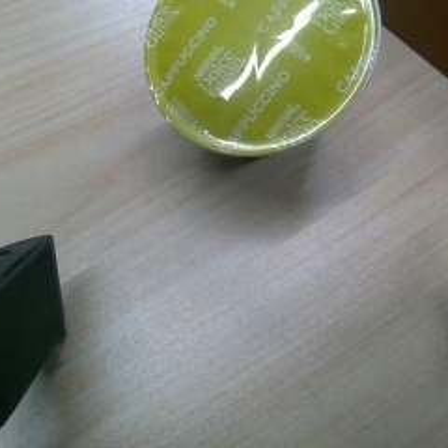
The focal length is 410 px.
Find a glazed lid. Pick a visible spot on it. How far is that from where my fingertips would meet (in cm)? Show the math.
Where the fingertips would meet: at (251, 251), depth: about 11.4 cm
Glazed lid: at (258, 64), depth: about 9.2 cm
Forward = object depth - fingertip depth = 9.2 - 11.4 = -2.2 cm
Right of the fingertips: about 0.0 cm
Down from the fingertips: about -4.4 cm
Total distance = sqrt(forward^2 + right^2 + down^2) = sqrt((-2.2)^2 + 0.0^2 + (-4.4)^2) = 4.9 cm
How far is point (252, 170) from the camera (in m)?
0.12
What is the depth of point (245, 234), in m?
0.11
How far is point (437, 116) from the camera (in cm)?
13.0
